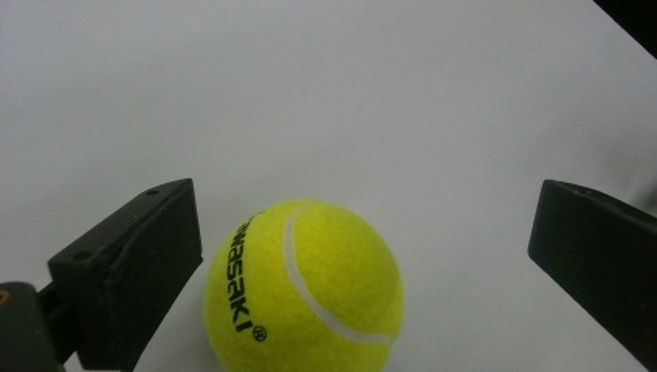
<question>Pixel (118, 120) — depth (centimeters)? Round it. Tell me briefly.</question>
<answer>Somewhere near 16 centimeters.</answer>
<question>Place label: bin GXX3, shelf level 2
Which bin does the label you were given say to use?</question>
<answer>Bin GXX3</answer>
<question>What's the straight distance from pixel (371, 44) over to pixel (118, 120) (centimeters)? Round it. Answer in a sentence.</question>
<answer>It's about 16 centimeters.</answer>
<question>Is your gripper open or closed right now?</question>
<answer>It's open</answer>
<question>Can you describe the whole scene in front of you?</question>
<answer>A bright yellow-green ball with a curved white seam and black lettering rests on a plain, pale grey-white surface. Dark gripper jaws reach in from the left and right, with the ball nearer the left one. Another dark shape cuts across the top right corner.</answer>
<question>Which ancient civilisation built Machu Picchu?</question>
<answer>The Inca</answer>
<question>I'm wondering how far pixel (434, 272) is from the yellow-green tennis ball near (306, 289). Answer in centimeters. Round it. Answer in a sentence.</question>
<answer>I get 11 centimeters.</answer>
<question>Please report the distance between the lens and pixel (434, 272). Answer in centimeters. Round it. Tell me briefly.</question>
<answer>About 18 centimeters.</answer>
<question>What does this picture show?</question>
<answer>A yellow-green tennis ball sits on a plain pale surface between two dark gripper jaws.</answer>
